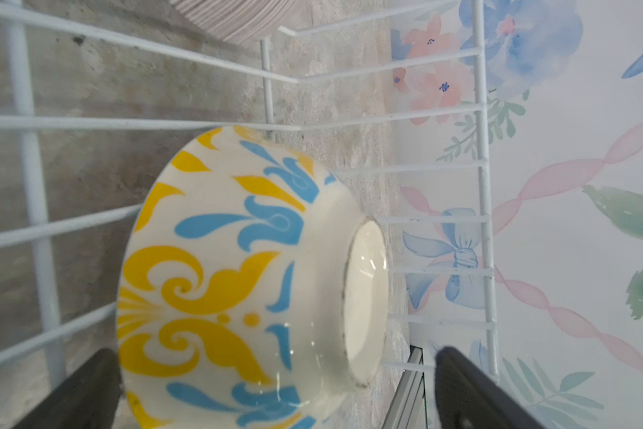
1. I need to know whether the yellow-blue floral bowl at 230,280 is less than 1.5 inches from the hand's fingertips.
Yes
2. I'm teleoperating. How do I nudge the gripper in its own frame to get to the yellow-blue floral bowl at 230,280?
Left: 0.5 inches, up: 0.8 inches, forward: 0.4 inches
